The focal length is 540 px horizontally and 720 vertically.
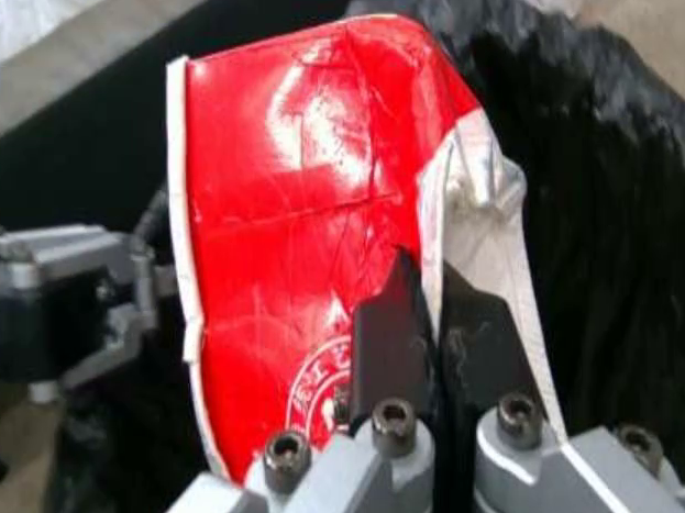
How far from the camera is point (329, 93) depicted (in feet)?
0.542

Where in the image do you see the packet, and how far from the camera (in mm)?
(305,211), 164 mm

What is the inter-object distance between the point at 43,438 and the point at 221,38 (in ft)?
1.846

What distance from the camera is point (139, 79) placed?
0.684 meters

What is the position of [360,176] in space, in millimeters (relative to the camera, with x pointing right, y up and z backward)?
(6, 18, -162)

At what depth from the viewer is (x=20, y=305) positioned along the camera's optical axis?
211 millimetres

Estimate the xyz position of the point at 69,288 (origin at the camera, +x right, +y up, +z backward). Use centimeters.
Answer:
(-11.0, -1.0, -22.1)

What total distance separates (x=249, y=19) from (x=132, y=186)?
22.6 cm

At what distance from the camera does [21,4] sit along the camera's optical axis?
1.953 feet

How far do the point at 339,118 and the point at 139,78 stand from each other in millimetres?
591

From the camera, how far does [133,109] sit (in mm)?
692

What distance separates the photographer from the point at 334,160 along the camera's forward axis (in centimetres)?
16.4

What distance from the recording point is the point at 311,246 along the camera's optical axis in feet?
0.532

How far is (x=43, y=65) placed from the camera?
622mm
